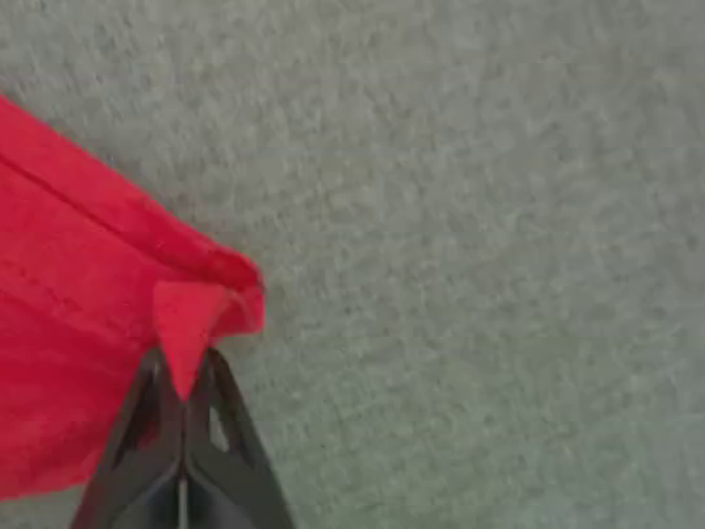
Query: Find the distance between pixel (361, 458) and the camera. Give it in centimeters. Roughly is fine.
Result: ~11 cm
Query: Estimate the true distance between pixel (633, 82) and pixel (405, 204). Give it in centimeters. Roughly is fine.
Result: ~4 cm
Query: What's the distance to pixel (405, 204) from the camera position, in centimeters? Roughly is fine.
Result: ~11 cm
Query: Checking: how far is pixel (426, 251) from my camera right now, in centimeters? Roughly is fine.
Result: ~11 cm
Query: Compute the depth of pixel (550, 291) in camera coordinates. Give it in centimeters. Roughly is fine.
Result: ~12 cm
